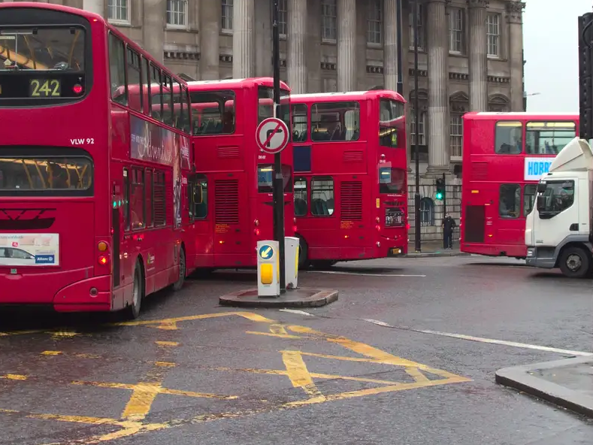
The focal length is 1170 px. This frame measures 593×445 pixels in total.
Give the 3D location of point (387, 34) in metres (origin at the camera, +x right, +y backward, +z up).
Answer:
(4.97, -63.35, 10.29)

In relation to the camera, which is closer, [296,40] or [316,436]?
[316,436]

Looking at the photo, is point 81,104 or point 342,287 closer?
point 81,104

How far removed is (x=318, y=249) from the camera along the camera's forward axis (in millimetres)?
28797

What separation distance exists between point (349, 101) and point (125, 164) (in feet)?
42.9

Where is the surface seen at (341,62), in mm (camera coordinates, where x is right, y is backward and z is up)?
(2329, -59973, 8282)

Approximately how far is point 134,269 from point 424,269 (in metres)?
15.0

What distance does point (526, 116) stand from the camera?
104 ft

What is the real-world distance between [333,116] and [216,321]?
12.4 metres

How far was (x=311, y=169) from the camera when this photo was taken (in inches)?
1124

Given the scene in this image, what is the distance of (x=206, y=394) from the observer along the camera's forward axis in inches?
425

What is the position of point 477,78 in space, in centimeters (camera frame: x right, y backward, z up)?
(1031, -6595, 818)

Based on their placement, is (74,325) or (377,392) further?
(74,325)

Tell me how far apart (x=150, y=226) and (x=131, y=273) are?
70.8 inches

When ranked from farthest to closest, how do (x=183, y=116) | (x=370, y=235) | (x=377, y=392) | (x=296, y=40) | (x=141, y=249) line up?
1. (x=296, y=40)
2. (x=370, y=235)
3. (x=183, y=116)
4. (x=141, y=249)
5. (x=377, y=392)

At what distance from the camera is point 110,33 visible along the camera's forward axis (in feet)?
49.5

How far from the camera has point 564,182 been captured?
87.4 ft

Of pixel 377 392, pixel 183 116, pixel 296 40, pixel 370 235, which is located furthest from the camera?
pixel 296 40

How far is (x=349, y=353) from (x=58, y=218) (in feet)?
13.6

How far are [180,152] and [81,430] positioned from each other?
12919mm

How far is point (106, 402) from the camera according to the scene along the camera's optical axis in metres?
10.4

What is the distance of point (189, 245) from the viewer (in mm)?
24424

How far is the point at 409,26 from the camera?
215 ft
